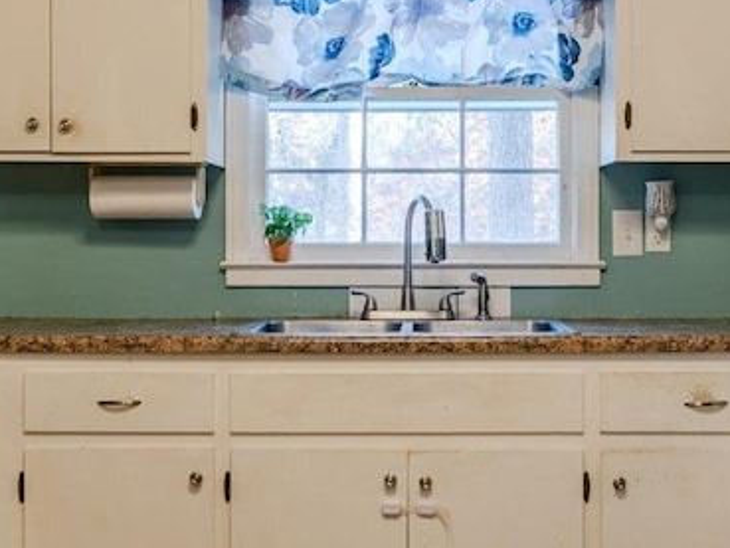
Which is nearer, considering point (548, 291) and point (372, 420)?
point (372, 420)

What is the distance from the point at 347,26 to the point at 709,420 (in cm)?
143

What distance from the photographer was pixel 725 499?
1.84m

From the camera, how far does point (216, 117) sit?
2.31 m

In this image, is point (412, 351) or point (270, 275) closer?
point (412, 351)

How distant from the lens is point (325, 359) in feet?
6.22

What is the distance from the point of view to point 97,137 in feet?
7.16

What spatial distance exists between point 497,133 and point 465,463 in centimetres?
108

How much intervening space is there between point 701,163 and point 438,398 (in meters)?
1.07

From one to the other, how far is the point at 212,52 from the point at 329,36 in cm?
34

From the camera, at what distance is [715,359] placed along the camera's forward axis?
1.85m

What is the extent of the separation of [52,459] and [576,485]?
3.93ft

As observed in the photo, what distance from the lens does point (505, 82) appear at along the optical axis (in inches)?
91.4

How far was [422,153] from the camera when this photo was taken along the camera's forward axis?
2.50m

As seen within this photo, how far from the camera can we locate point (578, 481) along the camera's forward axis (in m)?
1.85

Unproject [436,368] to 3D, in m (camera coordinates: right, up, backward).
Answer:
(0.17, -0.22, -1.87)

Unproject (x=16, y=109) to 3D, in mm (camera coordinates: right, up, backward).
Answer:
(-912, 435, -2185)

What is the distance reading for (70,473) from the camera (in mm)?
1937

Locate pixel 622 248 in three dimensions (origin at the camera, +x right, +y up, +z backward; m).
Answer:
(0.78, 0.08, -2.40)

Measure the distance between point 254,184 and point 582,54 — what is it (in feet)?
3.45

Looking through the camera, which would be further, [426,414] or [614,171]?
[614,171]
